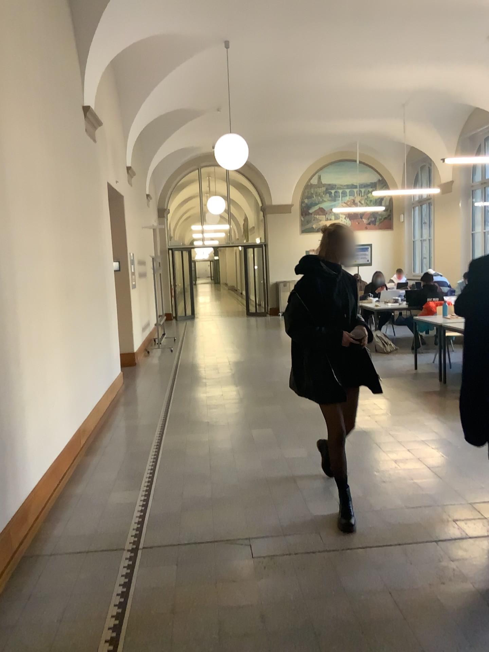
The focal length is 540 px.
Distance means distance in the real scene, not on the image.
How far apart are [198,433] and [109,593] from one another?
2343 millimetres

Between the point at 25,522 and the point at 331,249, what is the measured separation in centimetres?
233

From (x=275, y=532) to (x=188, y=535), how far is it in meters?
0.49

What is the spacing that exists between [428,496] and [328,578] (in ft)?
3.71

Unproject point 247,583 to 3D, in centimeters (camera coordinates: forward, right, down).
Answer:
(262, 2, 128)

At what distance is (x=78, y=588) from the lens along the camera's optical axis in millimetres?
2627

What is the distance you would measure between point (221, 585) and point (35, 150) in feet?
9.81

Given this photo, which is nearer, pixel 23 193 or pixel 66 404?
pixel 23 193

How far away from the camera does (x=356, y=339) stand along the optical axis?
335cm

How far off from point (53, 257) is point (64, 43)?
6.42 ft

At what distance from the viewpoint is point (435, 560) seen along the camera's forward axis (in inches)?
108

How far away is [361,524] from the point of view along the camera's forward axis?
3141 mm

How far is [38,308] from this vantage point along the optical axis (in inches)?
141

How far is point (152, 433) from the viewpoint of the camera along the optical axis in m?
4.95

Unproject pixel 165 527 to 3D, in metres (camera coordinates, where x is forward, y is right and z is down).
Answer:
(3.20, -0.46, 1.23)

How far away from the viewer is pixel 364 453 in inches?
167

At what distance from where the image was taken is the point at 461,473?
12.5 feet

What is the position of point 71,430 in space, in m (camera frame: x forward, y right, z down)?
(4.38, -1.39, 0.90)

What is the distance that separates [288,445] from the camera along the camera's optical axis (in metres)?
4.53
